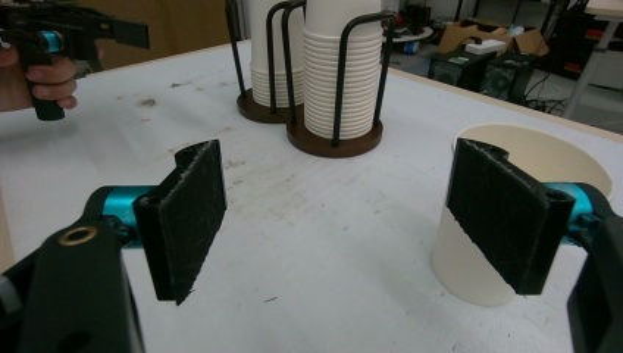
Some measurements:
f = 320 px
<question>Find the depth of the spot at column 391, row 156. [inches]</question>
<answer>12.8</answer>
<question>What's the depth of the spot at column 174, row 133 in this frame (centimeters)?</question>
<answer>36.8</answer>
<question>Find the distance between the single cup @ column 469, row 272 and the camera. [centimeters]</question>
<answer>18.5</answer>
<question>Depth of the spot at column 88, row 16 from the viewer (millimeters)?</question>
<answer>302</answer>
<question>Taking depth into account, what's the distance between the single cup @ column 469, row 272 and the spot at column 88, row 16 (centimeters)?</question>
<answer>38.6</answer>
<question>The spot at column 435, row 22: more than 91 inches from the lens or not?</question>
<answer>yes</answer>
